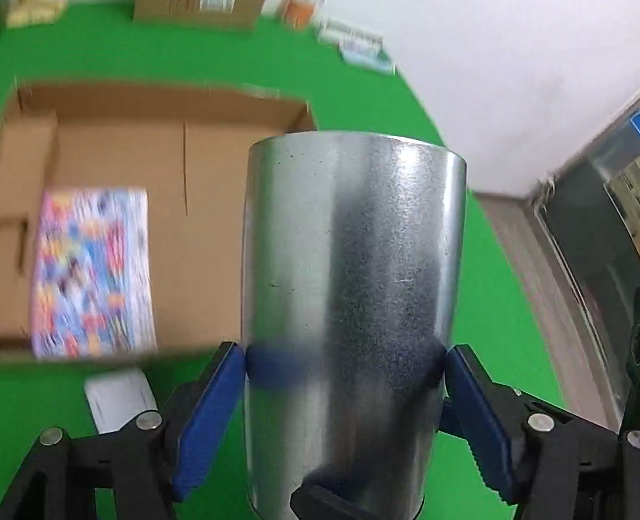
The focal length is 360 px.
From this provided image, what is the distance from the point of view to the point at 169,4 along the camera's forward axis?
586 millimetres

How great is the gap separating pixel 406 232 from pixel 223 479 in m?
0.349

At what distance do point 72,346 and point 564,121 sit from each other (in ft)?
6.841

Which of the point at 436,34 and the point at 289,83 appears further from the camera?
the point at 436,34

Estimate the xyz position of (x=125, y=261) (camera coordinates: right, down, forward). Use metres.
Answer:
(-0.205, 0.003, 0.343)

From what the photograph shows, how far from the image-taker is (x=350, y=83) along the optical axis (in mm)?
760

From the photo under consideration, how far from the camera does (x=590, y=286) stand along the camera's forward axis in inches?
73.73

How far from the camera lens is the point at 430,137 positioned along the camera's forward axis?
782mm

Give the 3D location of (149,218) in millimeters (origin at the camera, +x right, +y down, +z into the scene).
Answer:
(-212, -50, 415)

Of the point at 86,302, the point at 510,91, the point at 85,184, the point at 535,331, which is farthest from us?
the point at 510,91

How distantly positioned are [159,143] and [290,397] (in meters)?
0.479

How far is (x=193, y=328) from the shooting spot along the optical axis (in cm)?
38.0

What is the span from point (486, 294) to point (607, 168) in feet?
6.304

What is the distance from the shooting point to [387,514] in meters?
0.103

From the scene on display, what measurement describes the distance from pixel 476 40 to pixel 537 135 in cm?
84.4

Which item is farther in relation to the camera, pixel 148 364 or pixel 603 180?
pixel 603 180

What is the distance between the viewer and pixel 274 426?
0.343ft

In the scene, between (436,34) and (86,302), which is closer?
(86,302)

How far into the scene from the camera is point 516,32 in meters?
0.960

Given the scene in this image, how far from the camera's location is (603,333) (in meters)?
1.785

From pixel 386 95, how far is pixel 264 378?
0.830m

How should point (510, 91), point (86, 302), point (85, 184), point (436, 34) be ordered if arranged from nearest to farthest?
point (86, 302), point (85, 184), point (436, 34), point (510, 91)

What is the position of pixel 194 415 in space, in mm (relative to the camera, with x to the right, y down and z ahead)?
(-31, 38, 80)
